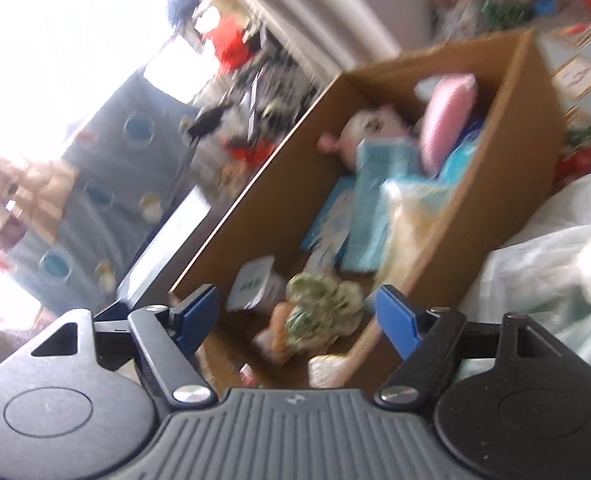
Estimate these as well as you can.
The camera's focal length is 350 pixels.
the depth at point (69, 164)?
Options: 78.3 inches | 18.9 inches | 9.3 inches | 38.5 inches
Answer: 78.3 inches
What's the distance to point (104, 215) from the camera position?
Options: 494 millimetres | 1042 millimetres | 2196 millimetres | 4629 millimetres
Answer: 2196 millimetres
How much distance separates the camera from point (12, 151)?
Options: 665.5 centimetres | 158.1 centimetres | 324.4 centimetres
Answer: 158.1 centimetres
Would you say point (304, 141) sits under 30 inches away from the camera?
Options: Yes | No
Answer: Yes
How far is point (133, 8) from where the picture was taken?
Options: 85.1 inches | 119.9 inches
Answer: 85.1 inches
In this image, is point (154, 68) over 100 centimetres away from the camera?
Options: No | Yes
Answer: Yes
